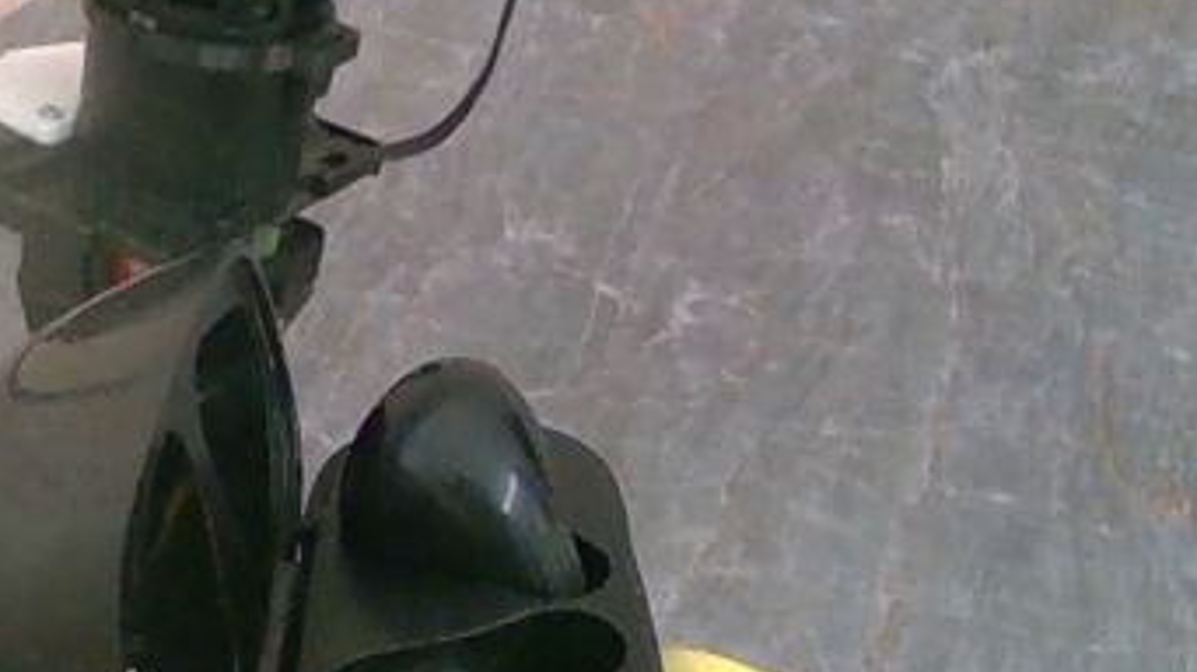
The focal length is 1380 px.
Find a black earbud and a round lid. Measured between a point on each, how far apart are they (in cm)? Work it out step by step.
Black earbud: pixel (449, 477), depth ≈ 7.8 cm
Round lid: pixel (92, 533), depth ≈ 6.0 cm
Gap across the image ≈ 1.6 cm
Depth gap = 7.8 - 6.0 = 1.8 cm
Straight-line distance = sqrt(gap across the image^2 + depth gap^2) = sqrt(1.6^2 + 1.8^2) = 2.4 cm
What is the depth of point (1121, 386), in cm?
44.7
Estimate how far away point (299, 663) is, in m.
0.072
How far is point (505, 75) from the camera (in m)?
0.595
